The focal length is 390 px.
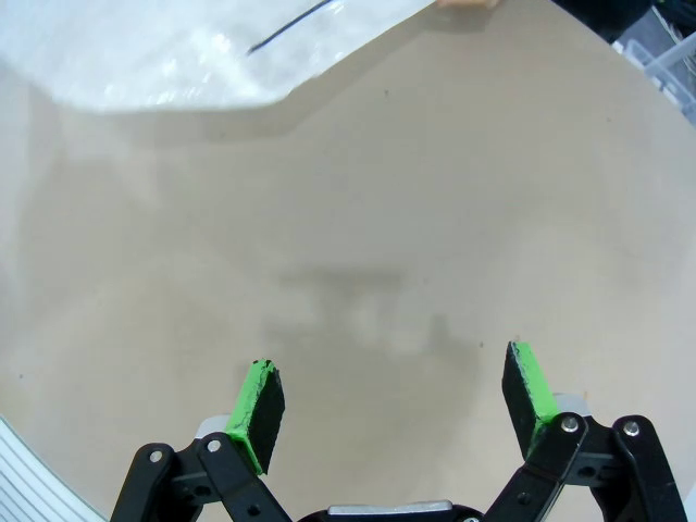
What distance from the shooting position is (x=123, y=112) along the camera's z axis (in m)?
0.26

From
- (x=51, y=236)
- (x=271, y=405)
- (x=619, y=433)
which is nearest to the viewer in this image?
(x=619, y=433)

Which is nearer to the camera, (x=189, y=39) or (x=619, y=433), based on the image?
(x=619, y=433)

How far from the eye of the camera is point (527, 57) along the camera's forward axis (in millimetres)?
282

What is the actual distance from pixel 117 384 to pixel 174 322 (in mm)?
65

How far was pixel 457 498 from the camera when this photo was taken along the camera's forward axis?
0.25 m

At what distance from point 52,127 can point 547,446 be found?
0.38m

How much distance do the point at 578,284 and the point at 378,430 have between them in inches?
7.17

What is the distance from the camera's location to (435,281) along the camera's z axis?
25.9cm

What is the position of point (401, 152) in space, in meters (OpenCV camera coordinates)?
(0.037, -0.081, 0.266)

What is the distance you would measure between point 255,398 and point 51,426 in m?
0.25

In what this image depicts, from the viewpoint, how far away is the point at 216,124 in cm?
25.9

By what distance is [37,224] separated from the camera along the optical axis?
24.1 cm

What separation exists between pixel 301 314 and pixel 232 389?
0.07 m

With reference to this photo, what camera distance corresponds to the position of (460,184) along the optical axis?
0.27 metres

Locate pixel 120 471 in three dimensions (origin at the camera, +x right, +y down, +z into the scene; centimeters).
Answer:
(-16.8, 14.9, 22.9)

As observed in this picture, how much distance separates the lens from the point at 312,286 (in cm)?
25.3

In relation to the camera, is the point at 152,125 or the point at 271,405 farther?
the point at 152,125

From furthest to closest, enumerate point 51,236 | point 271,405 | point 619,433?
point 51,236 → point 271,405 → point 619,433

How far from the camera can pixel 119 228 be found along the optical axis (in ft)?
0.81

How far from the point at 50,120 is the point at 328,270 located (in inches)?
10.67

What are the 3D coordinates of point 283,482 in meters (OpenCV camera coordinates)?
(-0.045, 0.144, 0.239)
